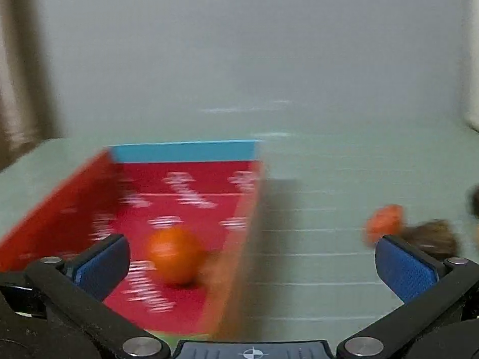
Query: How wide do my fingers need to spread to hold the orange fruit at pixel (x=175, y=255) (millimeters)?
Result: Approximately 37 mm.
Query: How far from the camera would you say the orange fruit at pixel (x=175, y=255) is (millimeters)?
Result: Around 246 mm.
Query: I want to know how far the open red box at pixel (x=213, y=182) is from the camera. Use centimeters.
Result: Roughly 38.5 cm from the viewpoint.
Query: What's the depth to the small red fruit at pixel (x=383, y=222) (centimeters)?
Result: 27.6 cm from the camera.
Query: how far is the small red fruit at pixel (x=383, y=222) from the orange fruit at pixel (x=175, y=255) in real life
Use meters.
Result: Around 0.156 m.
